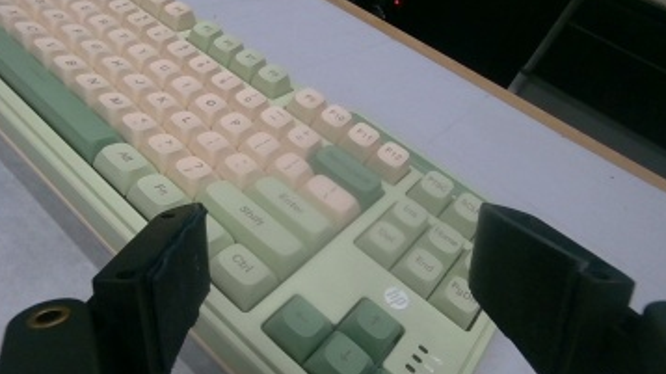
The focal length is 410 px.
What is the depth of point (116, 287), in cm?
6.5
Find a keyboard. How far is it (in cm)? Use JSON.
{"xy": [157, 120], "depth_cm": 19.4}
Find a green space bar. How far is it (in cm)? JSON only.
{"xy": [60, 108], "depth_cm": 17.8}
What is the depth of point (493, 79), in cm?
156.0
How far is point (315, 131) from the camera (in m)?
0.219
